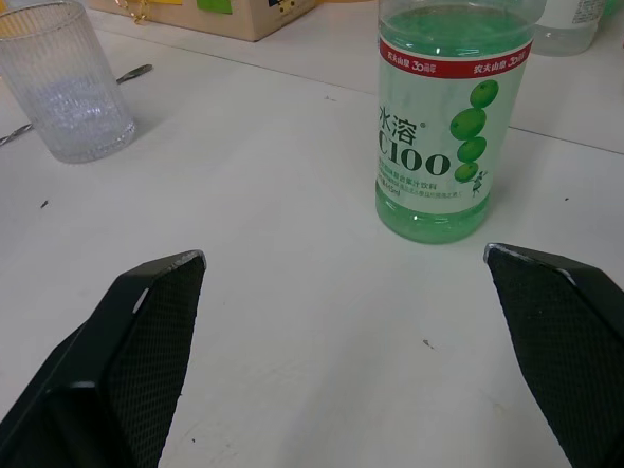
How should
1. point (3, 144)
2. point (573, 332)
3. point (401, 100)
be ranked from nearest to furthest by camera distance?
point (573, 332) → point (401, 100) → point (3, 144)

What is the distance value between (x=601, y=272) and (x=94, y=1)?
2.135 feet

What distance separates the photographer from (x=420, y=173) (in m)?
0.198

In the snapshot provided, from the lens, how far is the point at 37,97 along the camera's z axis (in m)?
0.275

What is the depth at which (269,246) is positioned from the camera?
9.10 inches

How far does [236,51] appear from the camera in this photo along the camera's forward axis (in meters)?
0.423

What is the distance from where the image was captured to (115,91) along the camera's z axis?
1.001 feet

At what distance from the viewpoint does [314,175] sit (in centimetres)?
26.9

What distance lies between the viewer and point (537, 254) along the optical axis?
8.9cm

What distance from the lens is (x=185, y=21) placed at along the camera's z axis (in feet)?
1.543

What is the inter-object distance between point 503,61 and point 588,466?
0.462 feet

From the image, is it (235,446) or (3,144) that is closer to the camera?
(235,446)

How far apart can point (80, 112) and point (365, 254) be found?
0.225 m

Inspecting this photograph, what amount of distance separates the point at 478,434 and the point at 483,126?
124 millimetres

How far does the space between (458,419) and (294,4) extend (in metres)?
0.456

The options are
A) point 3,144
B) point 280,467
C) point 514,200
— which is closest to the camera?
point 280,467

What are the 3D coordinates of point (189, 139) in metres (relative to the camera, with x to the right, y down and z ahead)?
(-0.094, -0.073, 0.317)

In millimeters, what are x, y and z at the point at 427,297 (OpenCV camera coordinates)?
(55, 30, 199)

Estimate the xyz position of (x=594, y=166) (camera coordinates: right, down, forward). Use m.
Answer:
(0.174, -0.042, 0.254)

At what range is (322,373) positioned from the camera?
0.178 m

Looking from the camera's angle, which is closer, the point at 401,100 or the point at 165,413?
the point at 165,413

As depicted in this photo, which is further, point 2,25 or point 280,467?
point 2,25

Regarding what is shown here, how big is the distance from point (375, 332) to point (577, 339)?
12.3cm
